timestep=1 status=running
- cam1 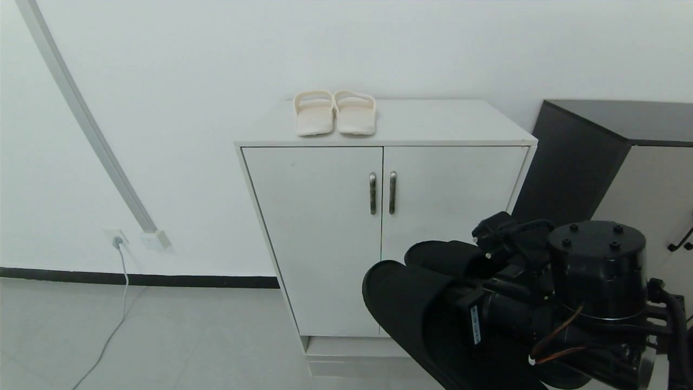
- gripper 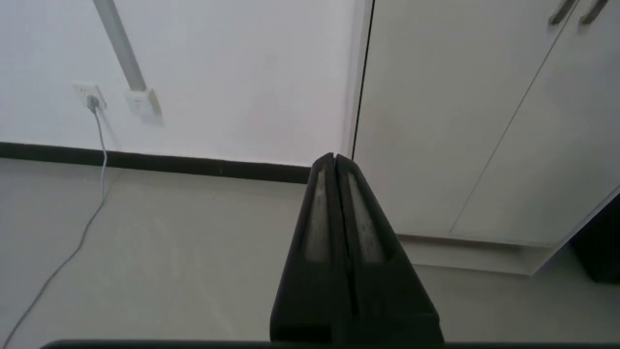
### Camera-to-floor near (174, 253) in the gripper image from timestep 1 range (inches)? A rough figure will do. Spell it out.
twenty-nine inches

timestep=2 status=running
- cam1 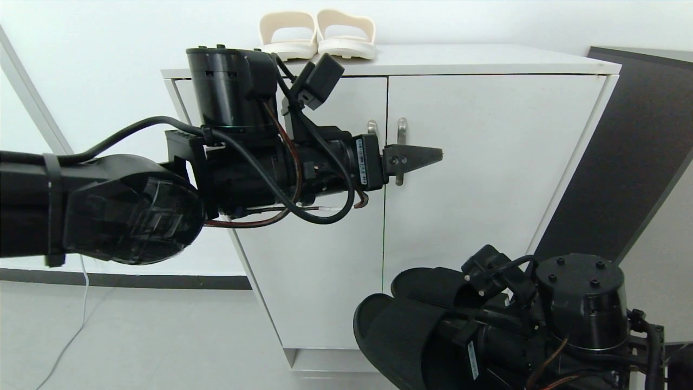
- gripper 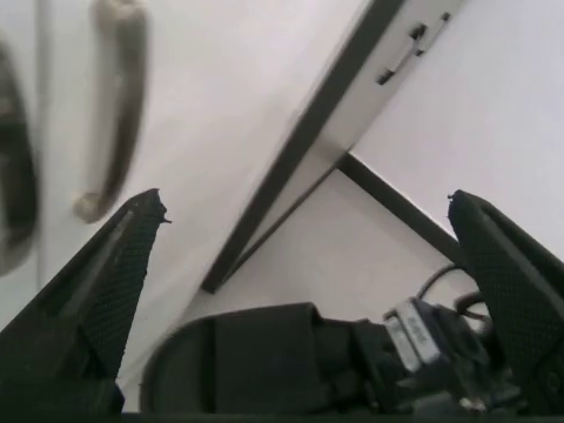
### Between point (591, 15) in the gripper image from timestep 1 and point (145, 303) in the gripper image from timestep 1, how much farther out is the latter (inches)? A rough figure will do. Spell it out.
twelve inches

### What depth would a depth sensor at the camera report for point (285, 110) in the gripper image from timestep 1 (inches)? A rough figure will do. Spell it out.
twenty-nine inches

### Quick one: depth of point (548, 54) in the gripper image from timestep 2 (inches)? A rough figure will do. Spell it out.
thirty inches

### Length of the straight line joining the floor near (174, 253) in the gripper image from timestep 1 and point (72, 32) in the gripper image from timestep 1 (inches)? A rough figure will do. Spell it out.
twenty inches

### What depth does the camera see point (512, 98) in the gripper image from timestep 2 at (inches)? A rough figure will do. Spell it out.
thirty-two inches

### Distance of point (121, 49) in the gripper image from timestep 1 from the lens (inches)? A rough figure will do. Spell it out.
twenty-six inches

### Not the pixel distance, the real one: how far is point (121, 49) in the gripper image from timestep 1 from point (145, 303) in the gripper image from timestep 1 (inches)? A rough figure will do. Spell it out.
twenty-one inches

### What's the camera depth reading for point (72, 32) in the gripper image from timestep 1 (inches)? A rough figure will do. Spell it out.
twenty-six inches

